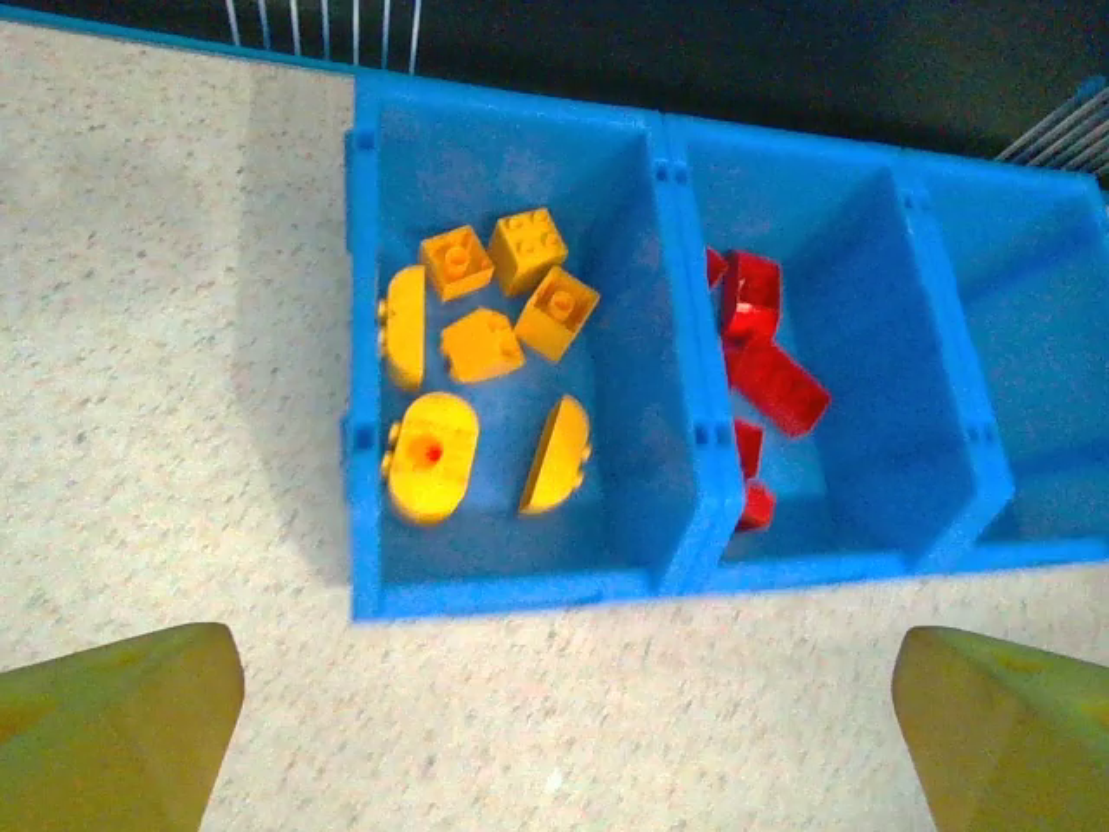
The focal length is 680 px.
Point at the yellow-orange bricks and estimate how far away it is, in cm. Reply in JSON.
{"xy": [477, 331], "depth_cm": 37.5}
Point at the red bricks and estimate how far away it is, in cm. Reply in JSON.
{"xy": [763, 371], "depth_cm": 42.1}
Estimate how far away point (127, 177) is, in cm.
37.5
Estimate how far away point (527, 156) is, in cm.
34.8
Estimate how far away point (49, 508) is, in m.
0.32
